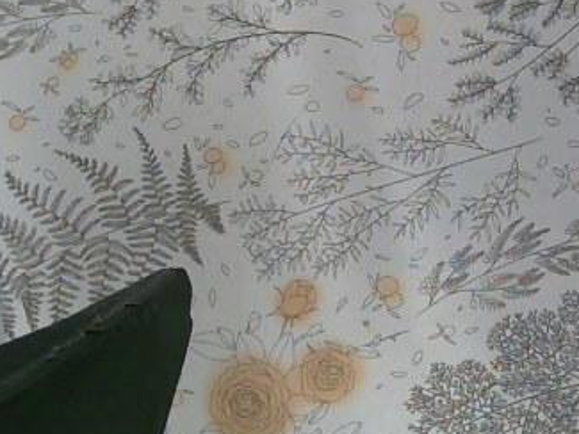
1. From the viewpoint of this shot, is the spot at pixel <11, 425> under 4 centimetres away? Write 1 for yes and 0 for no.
0
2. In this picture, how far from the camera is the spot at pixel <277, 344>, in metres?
0.350 metres
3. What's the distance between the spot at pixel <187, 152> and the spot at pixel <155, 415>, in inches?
9.5 inches
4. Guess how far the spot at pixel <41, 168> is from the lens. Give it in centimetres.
38.0 centimetres
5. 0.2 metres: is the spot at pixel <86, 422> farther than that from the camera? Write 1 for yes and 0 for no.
0
